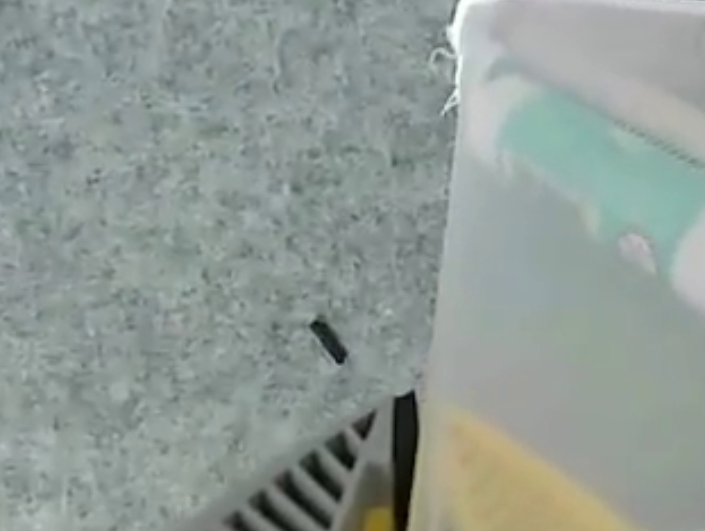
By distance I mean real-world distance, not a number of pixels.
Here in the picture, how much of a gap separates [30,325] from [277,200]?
0.229 feet

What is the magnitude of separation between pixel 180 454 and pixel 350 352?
0.166 ft

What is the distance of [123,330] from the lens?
266mm

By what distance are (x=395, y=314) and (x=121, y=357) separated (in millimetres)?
70

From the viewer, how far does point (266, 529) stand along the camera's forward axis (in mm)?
88

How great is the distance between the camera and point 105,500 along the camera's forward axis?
0.271m

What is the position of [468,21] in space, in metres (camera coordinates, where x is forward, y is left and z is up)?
(0.248, -0.028, 0.059)

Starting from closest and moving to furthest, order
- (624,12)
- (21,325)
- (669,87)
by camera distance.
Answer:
(669,87) < (624,12) < (21,325)

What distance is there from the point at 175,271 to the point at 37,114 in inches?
2.00

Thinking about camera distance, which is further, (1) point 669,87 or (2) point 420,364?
(2) point 420,364

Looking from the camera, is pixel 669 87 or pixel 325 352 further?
pixel 325 352

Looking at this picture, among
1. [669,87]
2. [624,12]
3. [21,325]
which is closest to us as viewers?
[669,87]

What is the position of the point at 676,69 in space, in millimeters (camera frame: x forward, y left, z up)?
(187, -60, 37)

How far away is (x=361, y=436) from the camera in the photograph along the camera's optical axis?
4.06 inches

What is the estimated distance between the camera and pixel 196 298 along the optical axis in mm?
263

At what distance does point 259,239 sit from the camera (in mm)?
260

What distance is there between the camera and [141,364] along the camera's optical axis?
0.266 meters

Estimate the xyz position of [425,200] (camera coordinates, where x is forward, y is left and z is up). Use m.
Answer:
(0.254, -0.018, 0.016)

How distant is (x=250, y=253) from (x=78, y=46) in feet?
0.214

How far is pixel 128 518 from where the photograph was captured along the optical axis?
271 mm

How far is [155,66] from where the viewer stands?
0.259 metres

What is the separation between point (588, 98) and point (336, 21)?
89mm
